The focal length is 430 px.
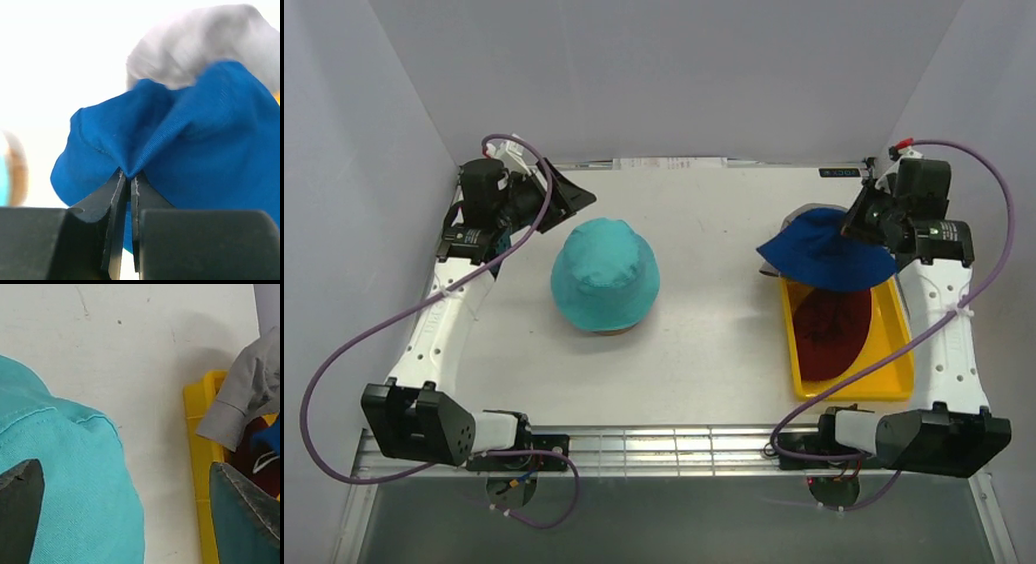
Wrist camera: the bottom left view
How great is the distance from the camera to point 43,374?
48.1cm

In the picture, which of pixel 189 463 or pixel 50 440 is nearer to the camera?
pixel 50 440

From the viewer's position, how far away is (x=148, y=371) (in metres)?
0.61

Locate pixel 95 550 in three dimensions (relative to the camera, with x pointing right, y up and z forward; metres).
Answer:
(-0.023, -0.064, 0.217)

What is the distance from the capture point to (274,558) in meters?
0.08

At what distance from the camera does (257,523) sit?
0.296 feet

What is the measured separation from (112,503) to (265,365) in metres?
0.41

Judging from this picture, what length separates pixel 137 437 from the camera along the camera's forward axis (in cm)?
57.9

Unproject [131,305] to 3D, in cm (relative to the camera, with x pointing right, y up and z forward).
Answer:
(-1.2, 16.5, 59.5)

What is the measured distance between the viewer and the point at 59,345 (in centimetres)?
50.1

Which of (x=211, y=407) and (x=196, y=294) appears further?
(x=196, y=294)

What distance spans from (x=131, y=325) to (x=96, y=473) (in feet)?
1.31

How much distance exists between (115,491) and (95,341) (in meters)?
0.34

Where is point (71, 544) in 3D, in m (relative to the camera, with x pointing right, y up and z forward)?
(-0.033, -0.058, 0.205)

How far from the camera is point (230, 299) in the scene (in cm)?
78.8

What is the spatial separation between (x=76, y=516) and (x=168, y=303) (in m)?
0.51

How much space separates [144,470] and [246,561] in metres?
0.49

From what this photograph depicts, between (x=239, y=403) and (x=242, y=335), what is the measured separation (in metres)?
0.28

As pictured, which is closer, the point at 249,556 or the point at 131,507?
the point at 249,556

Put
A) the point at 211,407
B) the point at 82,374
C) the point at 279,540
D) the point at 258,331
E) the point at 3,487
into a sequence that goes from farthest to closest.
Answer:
1. the point at 258,331
2. the point at 211,407
3. the point at 82,374
4. the point at 3,487
5. the point at 279,540

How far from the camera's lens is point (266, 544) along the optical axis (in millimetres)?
82

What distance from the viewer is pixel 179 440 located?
2.104 ft

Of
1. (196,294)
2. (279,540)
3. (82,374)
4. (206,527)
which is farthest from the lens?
(196,294)
